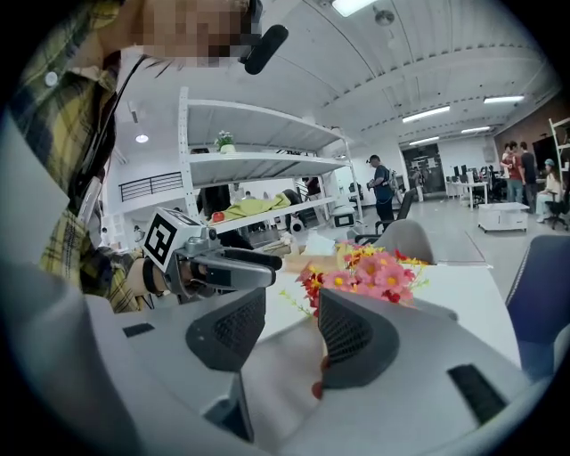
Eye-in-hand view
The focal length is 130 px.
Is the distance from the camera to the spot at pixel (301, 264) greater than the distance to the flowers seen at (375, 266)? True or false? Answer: True.
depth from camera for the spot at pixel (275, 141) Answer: 1507 mm.
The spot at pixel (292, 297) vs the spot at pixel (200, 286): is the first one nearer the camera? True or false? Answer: False.
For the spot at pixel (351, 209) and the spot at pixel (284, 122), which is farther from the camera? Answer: The spot at pixel (351, 209).
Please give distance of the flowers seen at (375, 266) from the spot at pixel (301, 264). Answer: 434 mm.
